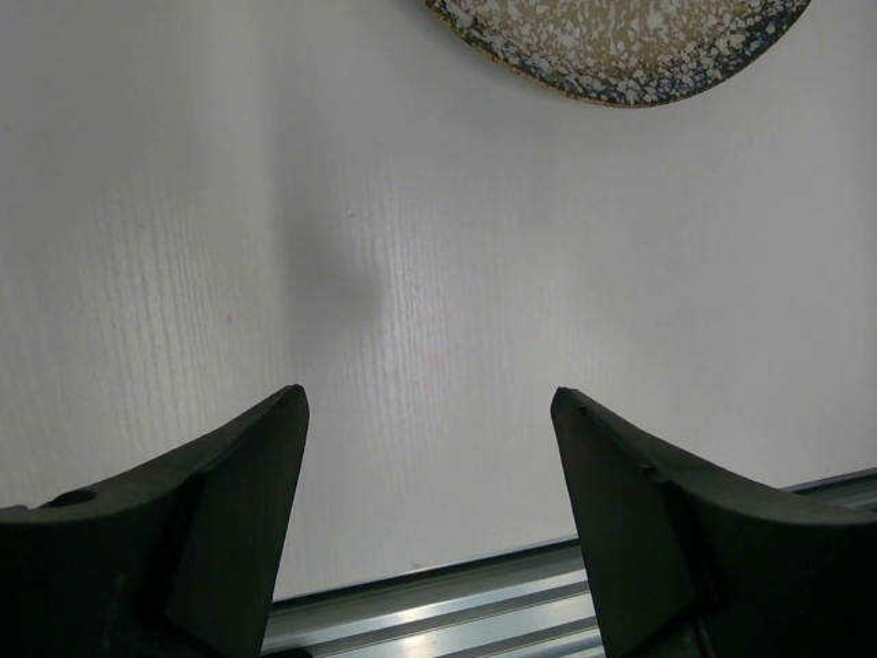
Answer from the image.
To line the gripper up with the speckled plate at [625, 54], it needs to move 4 inches to the right.
Along where the gripper points, the separation between its tips and the speckled plate at [625, 54] is 8 inches.
